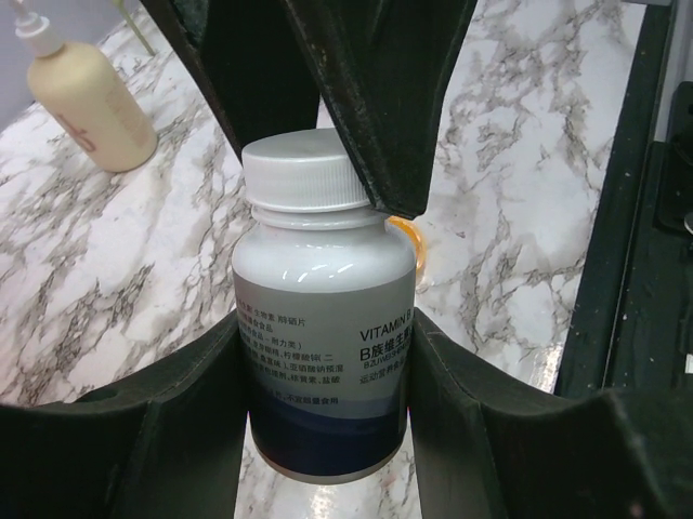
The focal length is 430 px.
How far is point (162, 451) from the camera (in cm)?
7.3
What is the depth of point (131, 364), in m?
0.37
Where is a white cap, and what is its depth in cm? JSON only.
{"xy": [299, 172], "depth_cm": 9.3}
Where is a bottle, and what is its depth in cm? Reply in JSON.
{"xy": [326, 275], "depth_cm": 9.6}
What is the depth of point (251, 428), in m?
0.12
